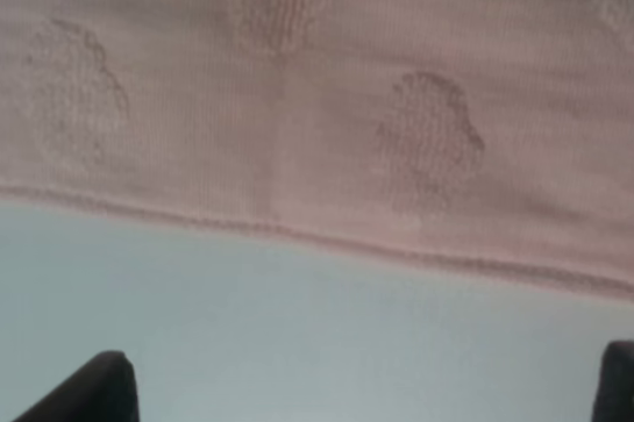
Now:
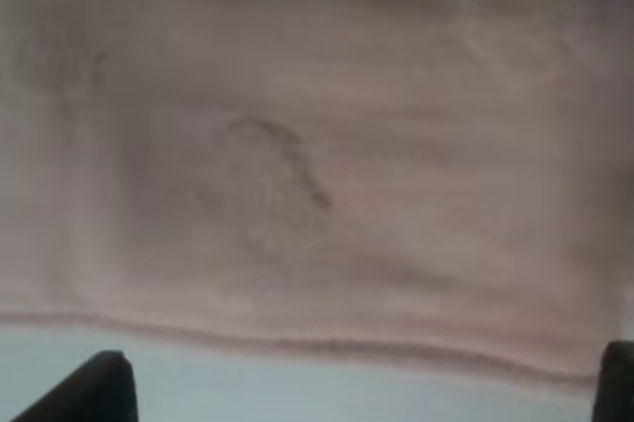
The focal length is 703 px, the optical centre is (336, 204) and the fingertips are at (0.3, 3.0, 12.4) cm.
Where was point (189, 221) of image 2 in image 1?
[367, 153]
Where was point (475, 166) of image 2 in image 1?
[605, 120]
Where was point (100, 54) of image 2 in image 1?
[310, 18]
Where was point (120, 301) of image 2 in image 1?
[307, 216]
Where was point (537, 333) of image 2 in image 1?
out of view
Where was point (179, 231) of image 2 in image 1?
[359, 162]
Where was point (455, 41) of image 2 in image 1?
[593, 15]
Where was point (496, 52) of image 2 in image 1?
[626, 26]
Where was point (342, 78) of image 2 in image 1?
[499, 42]
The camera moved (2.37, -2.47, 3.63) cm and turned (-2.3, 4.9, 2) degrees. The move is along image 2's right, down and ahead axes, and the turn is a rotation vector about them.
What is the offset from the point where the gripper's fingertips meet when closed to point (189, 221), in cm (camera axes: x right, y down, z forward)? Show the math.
Same point in image 1: (367, 153)
Lens distortion: small
Corrected for the turn = (367, 153) rotated by (2.3, -4.9, -2) degrees = (305, 125)
Disparity in x = 305 − 189 = 116 px
Pixels from centre = 305 − 336 = -31 px
Depth = (focal length × move right − pixels from centre × move ahead) / disparity = (703 × 2.37 − (-31) × 3.63) / 116 = (1666.11 − (-112.53)) / 116 = 1778.64 / 116 = 15.3 cm
Right of the camera = (x − centre x) × depth / focal length = (189 − 336) × 15.3 / 703 = -3.2 cm
Down from the camera = (y − centre y) × depth / focal length = (221 − 204) × 15.3 / 703 = 0.4 cm
Offset = (right, down, depth) − fingertips = (-3.2, 0.4, 15.3) − (0.3, 3.0, 12.4) = (-3.5, -2.6, 2.9) cm
Is that point where the fingertips would close? no
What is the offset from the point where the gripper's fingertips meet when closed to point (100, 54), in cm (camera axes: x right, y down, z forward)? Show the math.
Same point in image 1: (310, 18)
Lens distortion: small
Corrected for the turn = (310, 18) rotated by (2.3, -4.9, -2) degrees = (242, -12)
Disparity in x = 242 − 100 = 142 px
Pixels from centre = 242 − 336 = -94 px
Depth = (focal length × move right − pixels from centre × move ahead) / disparity = (703 × 2.37 − (-94) × 3.63) / 142 = (1666.11 − (-341.22)) / 142 = 2007.33 / 142 = 14.1 cm
Right of the camera = (x − centre x) × depth / focal length = (100 − 336) × 14.1 / 703 = -4.7 cm
Down from the camera = (y − centre y) × depth / focal length = (54 − 204) × 14.1 / 703 = -3.0 cm
Offset = (right, down, depth) − fingertips = (-4.7, -3.0, 14.1) − (0.3, 3.0, 12.4) = (-5.0, -6.0, 1.7) cm
Is that point where the fingertips would close? no
